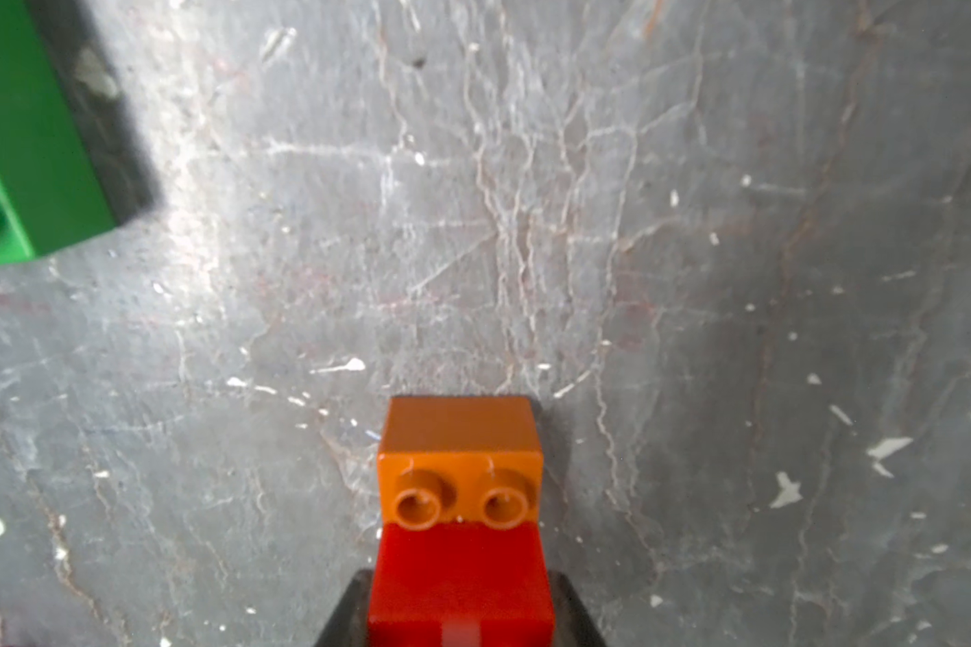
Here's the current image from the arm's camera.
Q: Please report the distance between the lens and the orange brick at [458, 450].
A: 8.9 cm
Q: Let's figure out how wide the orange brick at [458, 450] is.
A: 3.2 cm
